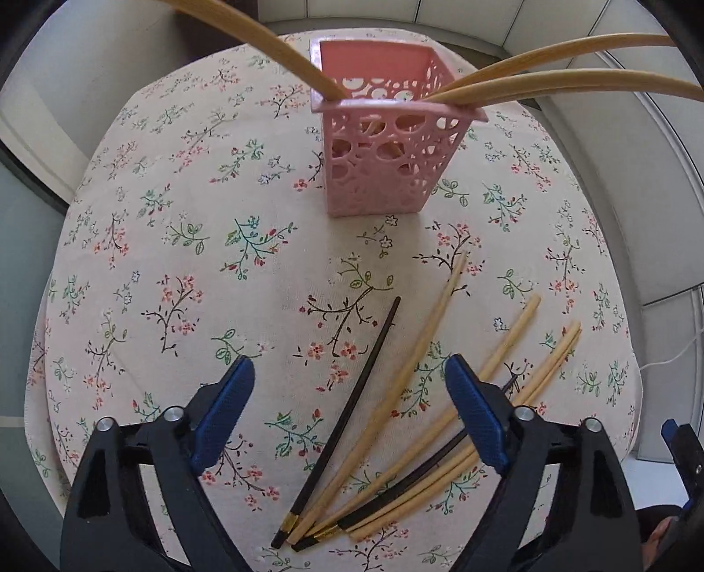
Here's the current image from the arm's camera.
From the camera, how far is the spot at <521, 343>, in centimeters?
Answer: 16.7 centimeters or so.
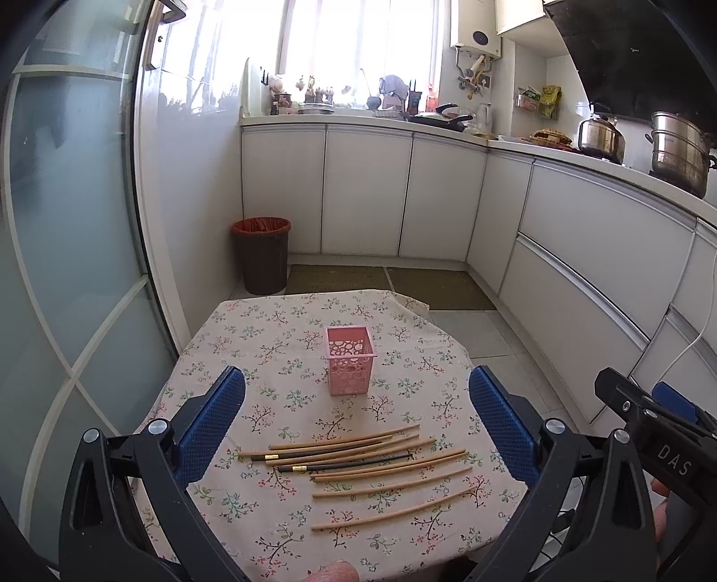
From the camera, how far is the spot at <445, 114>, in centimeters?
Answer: 126.9 centimeters or so.
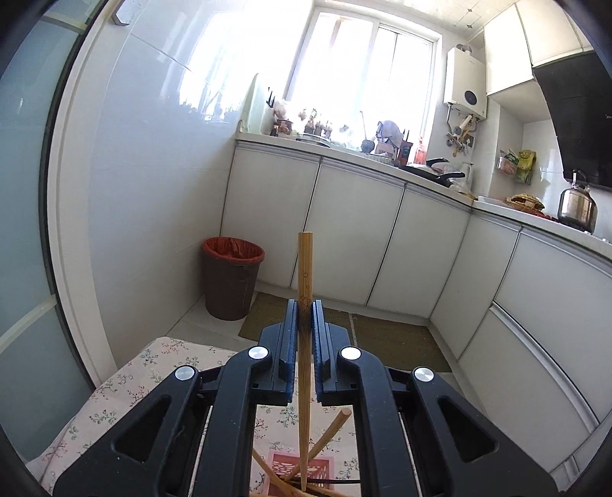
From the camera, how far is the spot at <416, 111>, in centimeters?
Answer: 142.9 centimeters or so.
